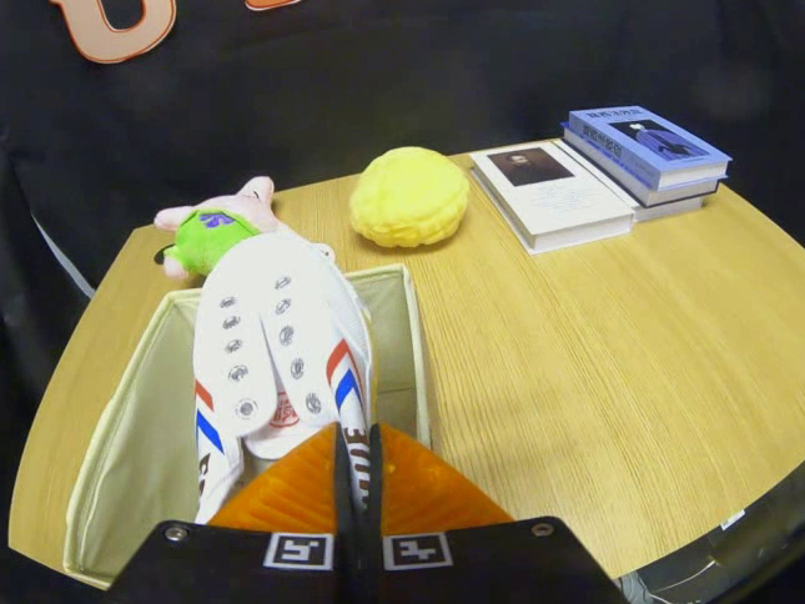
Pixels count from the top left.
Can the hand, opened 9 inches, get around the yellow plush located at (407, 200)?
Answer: yes
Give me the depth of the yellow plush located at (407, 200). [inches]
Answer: about 18.7 inches
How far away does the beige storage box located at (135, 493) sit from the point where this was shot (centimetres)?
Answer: about 19.0 centimetres
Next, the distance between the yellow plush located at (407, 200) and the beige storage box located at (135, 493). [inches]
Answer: about 16.9 inches
